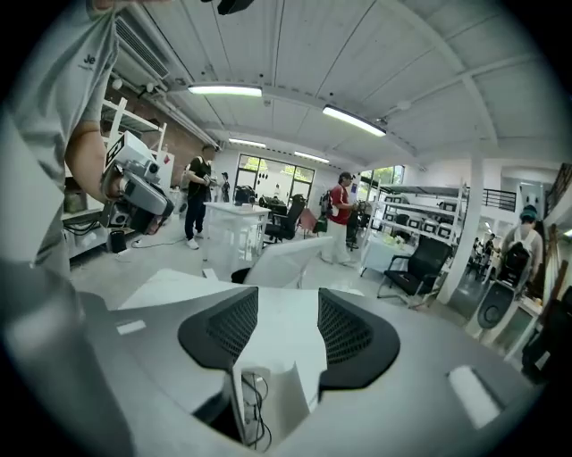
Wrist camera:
For this image, determine the depth of point 321,130. Give it in meters. Number only. Answer: 2.99
How far off is point 311,128 from whoever took this picture (meters)? Number only. Answer: 3.02
Find the depth of point 238,169. Give it in meters. Number only. Answer: 4.74
Please report the distance between the lens and point 257,161. Give it in meters. Number only. Answer: 4.68
Which is at less depth: point 197,109 or point 225,213? Answer: point 225,213
Judging from the image, how far is point 225,213 from point 257,161 (meters)? Number only. Answer: 3.93
distance from camera to point 263,104 (meters)? Number only. Answer: 2.32
How long would a straight line from point 311,128 to point 263,104 be (meters)? Number only. Answer: 1.34
